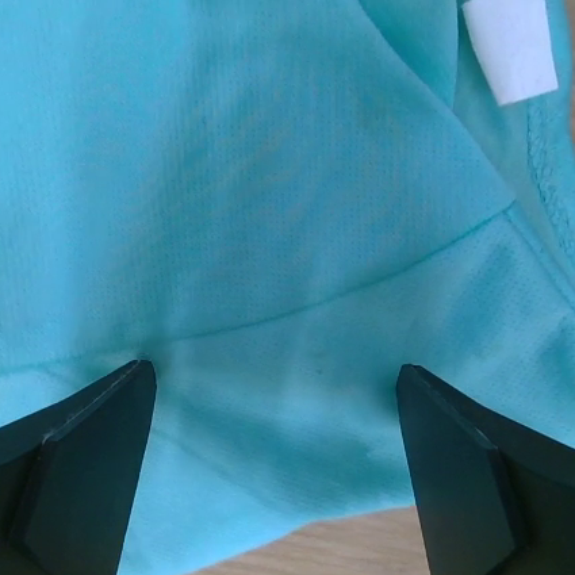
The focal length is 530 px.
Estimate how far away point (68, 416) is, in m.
0.100
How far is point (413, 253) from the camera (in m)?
0.147
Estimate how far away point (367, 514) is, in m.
0.184
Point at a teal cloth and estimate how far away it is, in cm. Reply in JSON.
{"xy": [272, 192], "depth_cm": 14.2}
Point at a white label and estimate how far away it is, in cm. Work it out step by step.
Pixel: (506, 19)
Endpoints: (475, 52), (549, 34)
Span in pixels = √((549 − 475)² + (52 − 34)²) = 76 px
True span ≈ 1.8 cm
Depth = focal length × true span ÷ span in pixels = 530 × 1.8 ÷ 76 = 12.6 cm
